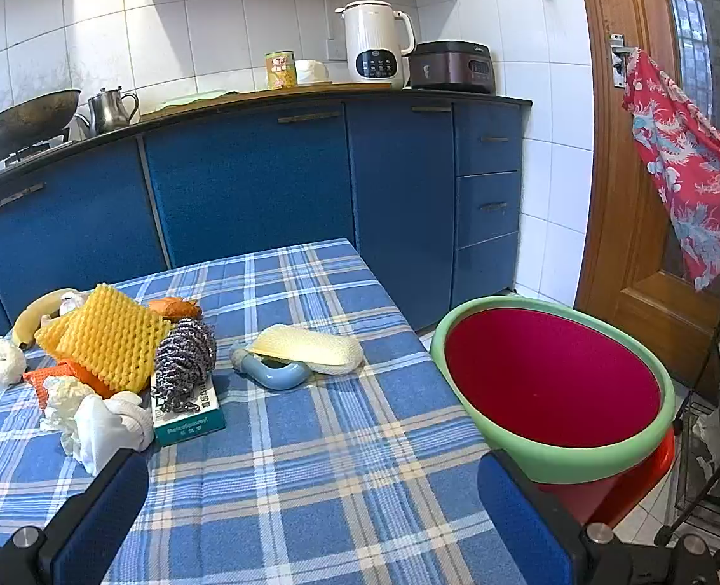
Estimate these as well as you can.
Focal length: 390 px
1. Which is nearer to the camera, would you say: the tabletop at 319,521 or the point at 510,352?
That's the tabletop at 319,521.
2. What's the extra depth of the point at 592,269 beyond the point at 213,323?
Around 81.6cm deeper.
3. Along the viewing direction, how far away is the point at 441,163?
Approximately 109.5cm.
4. is the point at 525,241 more distant from the lens than the point at 467,192
yes
5. In this picture, how far from the camera is the point at 414,403?
Depth: 26.7cm.
6. How far is it from the point at 213,323 over to the point at 525,241?
Looks like 136.0cm.
